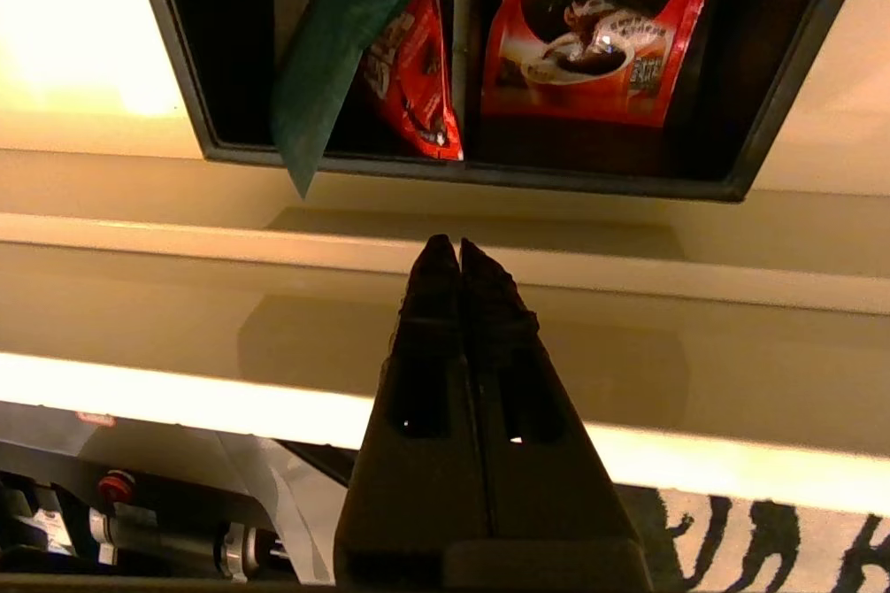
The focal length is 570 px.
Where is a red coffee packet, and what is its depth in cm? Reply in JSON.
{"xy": [591, 27], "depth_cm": 16.2}
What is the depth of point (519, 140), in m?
0.17
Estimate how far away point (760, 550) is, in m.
0.67
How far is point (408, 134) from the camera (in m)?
0.17
